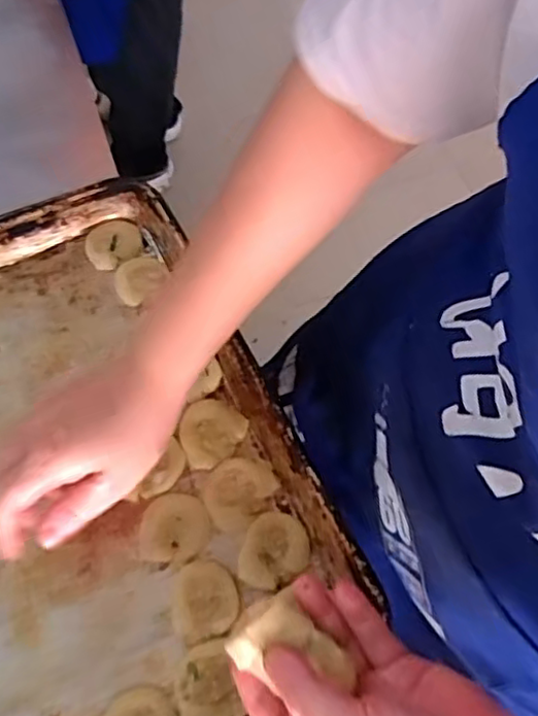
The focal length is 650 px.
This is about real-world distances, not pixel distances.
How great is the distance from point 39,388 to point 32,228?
0.13 metres

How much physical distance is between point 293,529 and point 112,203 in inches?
11.78

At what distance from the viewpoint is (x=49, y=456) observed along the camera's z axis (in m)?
0.40

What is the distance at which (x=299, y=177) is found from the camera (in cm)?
36.9

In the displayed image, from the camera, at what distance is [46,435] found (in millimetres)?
406

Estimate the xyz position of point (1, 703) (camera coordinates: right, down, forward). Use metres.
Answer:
(-0.166, 0.205, 0.444)

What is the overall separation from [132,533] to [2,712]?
12.3cm

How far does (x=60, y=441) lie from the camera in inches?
15.73

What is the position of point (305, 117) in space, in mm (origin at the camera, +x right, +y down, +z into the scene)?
(21, -137, 353)

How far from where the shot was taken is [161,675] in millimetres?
458

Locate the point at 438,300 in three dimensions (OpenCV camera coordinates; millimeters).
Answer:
(104, -38, 409)

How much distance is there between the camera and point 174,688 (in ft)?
1.49

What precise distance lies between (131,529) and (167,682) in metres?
0.09

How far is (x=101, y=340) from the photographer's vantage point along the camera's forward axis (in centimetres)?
53.1

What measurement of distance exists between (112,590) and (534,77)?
1.340ft

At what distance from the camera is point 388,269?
1.662 feet

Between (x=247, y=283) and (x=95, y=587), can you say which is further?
(x=95, y=587)

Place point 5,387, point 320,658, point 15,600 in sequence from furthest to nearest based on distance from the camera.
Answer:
point 5,387, point 15,600, point 320,658

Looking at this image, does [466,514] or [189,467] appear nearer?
[466,514]

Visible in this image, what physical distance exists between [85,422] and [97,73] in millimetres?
872

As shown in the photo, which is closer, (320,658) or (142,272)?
(320,658)

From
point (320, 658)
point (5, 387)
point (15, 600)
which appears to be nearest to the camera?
point (320, 658)

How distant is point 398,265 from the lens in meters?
0.49
